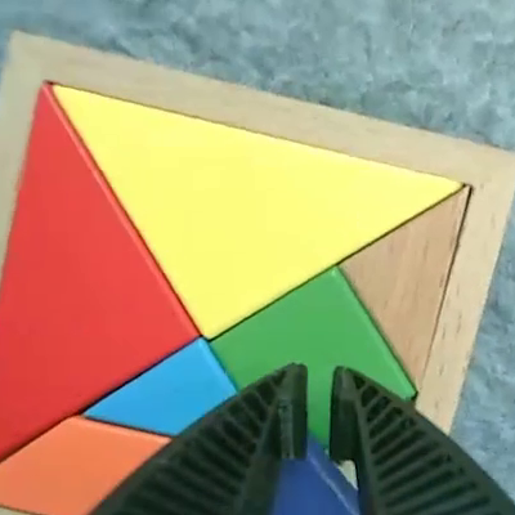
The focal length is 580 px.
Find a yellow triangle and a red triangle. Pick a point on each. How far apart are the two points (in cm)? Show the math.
Yellow triangle: at (245, 209), depth ≈ 13.3 cm
Red triangle: at (65, 299), depth ≈ 13.6 cm
Gap across the image ≈ 4.7 cm
Depth gap = 13.6 - 13.3 = 0.3 cm
Total distance = √(gap across the image² + depth gap²) = √(4.7² + 0.3²) = 4.7 cm
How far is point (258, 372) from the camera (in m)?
0.135
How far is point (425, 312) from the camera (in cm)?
13.3
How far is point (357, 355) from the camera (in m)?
0.134
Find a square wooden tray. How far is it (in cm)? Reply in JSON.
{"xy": [483, 267], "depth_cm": 13.3}
